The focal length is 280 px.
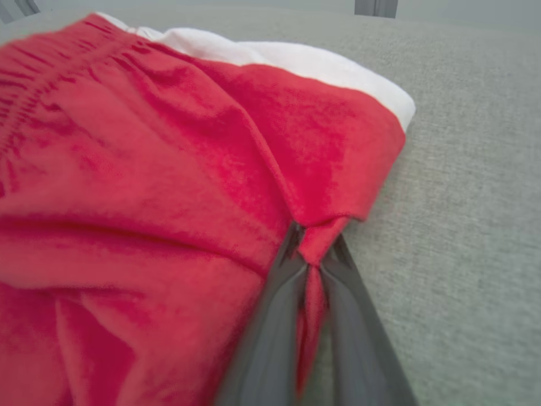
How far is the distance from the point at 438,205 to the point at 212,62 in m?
0.13

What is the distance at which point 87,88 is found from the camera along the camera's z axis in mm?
144

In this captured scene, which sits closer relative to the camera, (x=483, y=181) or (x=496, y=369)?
(x=496, y=369)

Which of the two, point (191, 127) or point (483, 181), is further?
point (191, 127)

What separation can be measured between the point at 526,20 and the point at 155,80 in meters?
0.55

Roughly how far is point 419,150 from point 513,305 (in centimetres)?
6.9

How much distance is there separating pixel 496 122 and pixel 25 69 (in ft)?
0.77

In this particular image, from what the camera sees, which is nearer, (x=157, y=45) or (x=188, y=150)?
(x=188, y=150)

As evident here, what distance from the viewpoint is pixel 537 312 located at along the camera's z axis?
7.4 cm

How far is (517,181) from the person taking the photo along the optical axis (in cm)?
9.9

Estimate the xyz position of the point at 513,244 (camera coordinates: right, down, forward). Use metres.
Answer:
(0.084, 0.014, 0.086)

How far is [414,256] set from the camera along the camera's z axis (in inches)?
3.56

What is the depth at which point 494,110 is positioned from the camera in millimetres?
125

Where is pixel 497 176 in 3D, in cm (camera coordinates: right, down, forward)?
(9.2, -1.1, 10.2)

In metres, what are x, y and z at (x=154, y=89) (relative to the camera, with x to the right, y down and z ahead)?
(-0.057, -0.056, 0.144)

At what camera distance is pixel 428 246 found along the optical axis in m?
0.09

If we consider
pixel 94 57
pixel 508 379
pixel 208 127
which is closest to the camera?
pixel 508 379

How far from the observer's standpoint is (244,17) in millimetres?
244

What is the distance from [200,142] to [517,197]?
0.13 m

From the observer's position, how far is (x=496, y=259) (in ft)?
0.28

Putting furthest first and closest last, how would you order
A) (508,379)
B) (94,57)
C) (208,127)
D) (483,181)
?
(94,57)
(208,127)
(483,181)
(508,379)

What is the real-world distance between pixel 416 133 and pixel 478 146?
2.7 centimetres

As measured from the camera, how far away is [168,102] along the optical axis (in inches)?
5.36
